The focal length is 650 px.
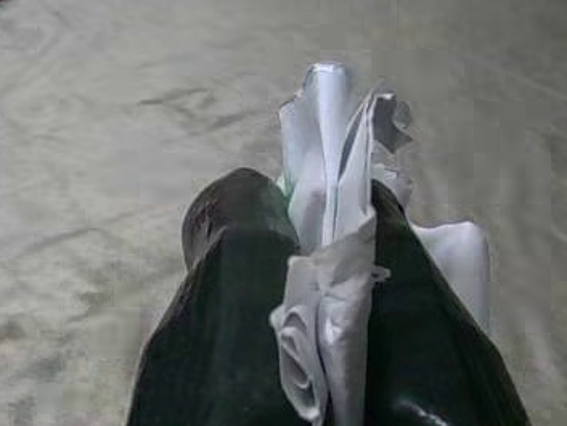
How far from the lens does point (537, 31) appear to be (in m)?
1.046

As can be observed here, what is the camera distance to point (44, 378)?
49.6cm

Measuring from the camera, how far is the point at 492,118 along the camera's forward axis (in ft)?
2.746

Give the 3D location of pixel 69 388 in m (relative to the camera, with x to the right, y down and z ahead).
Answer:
(-0.161, 0.132, 0.492)

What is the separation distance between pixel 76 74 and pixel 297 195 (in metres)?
0.836

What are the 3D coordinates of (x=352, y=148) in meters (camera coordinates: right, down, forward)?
(0.009, -0.008, 0.086)

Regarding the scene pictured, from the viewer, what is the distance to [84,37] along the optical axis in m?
0.935

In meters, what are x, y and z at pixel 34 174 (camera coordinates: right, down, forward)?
(-0.267, -0.041, 0.684)

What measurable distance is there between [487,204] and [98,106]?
1.533ft

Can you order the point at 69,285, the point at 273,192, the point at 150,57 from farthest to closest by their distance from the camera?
the point at 150,57 → the point at 69,285 → the point at 273,192

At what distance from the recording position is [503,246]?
25.69 inches

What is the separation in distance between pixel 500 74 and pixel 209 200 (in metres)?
0.910

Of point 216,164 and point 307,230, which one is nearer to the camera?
point 307,230

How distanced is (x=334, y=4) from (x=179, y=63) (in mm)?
332

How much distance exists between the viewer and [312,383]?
2.37 inches

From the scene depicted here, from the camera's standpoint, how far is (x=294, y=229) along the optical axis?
0.081m

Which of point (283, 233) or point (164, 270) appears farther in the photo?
point (164, 270)

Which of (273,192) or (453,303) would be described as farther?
(273,192)

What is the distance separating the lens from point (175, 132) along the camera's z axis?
0.764 m

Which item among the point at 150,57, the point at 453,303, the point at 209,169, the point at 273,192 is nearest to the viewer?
the point at 453,303

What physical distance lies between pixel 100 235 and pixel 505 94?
1.875 ft

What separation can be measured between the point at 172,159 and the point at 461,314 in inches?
26.45

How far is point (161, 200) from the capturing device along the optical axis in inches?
26.23
